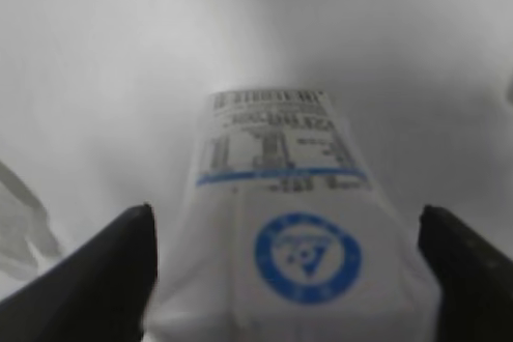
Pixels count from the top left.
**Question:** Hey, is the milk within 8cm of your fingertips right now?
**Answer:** Yes

